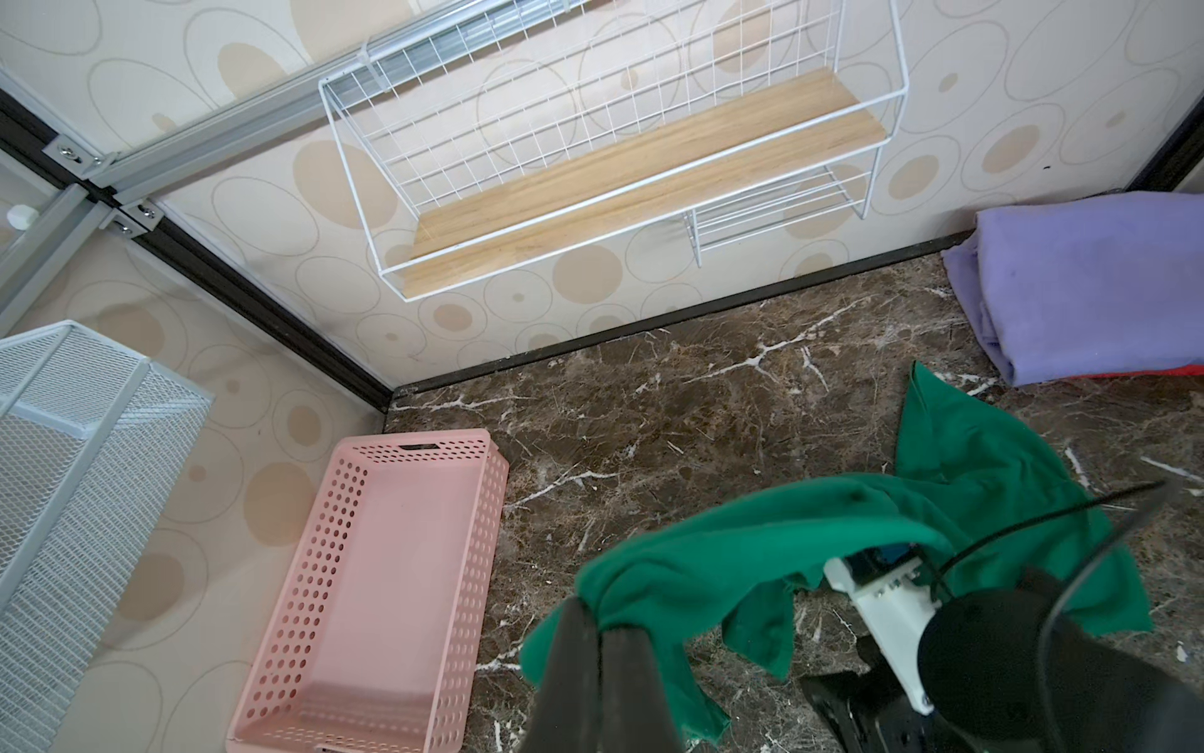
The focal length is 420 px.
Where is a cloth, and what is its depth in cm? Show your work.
Position in the image: (1076, 280)
Edge pixels: (1070, 203), (1088, 374)
Apparent size = sqrt((1088 - 1070)^2 + (374 - 203)^2) = 172 px
Actual size ≈ 19.8 cm
Depth = focal length * actual size / apparent size = 420 * 19.8 / 172 = 48.3 cm
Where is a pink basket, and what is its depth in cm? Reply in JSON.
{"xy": [365, 660], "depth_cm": 53.3}
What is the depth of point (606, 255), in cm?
60.3
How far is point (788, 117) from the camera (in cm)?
37.0
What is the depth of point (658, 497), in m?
0.53
